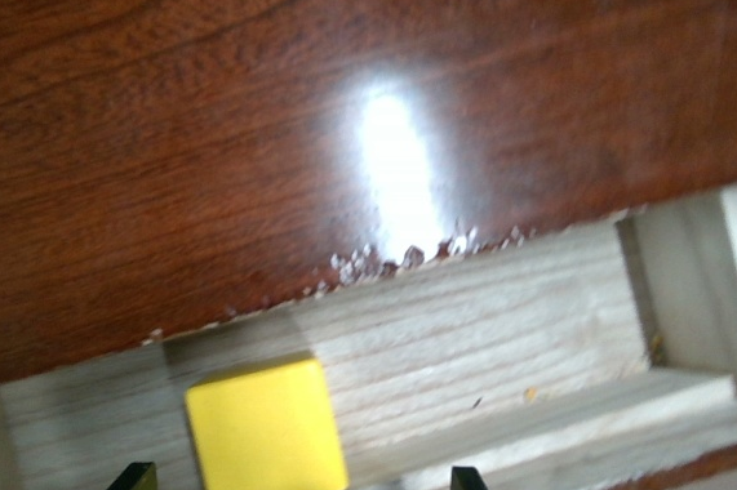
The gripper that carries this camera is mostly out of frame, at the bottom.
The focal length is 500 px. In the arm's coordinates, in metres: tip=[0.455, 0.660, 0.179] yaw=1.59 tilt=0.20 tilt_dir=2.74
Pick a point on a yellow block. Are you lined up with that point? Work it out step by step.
Yellow block: pixel (263, 437)
Going straight down, the gripper lands at: (307, 465)
Gap right in the image ~ -0.016 m
Gap up in the image ~ 0.010 m
Image right, in the arm's axes = (cos(yaw), sin(yaw)) = (cos(1.59), sin(1.59)) = (-0.019, 1.000)
Image up, in the arm's axes = (-sin(yaw), cos(yaw)) = (-1.000, -0.019)
Move = gap right * image right + gap up * image up = -0.016 * (-0.019, 1.000) + 0.010 * (-1.000, -0.019) = (-0.010, -0.016) m
Goal = tip + move = (0.455, 0.660) + (-0.010, -0.016) = (0.445, 0.644) m
Distance to move = sqrt((-0.010)**2 + (-0.016)**2) = 0.019 m
Lined up (within 0.02 m)? 0.019 < 0.02, so yes
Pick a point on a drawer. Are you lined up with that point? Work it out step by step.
Drawer: pixel (506, 334)
Going straight down, the gripper lands at: (307, 465)
Gap right in the image ~ 0.097 m
Gap up in the image ~ 0.046 m
Image right, in the arm's axes = (cos(yaw), sin(yaw)) = (cos(1.59), sin(1.59)) = (-0.019, 1.000)
Image up, in the arm's axes = (-sin(yaw), cos(yaw)) = (-1.000, -0.019)
Move = gap right * image right + gap up * image up = 0.097 * (-0.019, 1.000) + 0.046 * (-1.000, -0.019) = (-0.048, 0.096) m
Goal = tip + move = (0.455, 0.660) + (-0.048, 0.096) = (0.407, 0.756) m
Distance to move = sqrt((-0.048)**2 + 0.096**2) = 0.107 m
Lined up (within 0.02 m)? 0.107 >= 0.02, so no
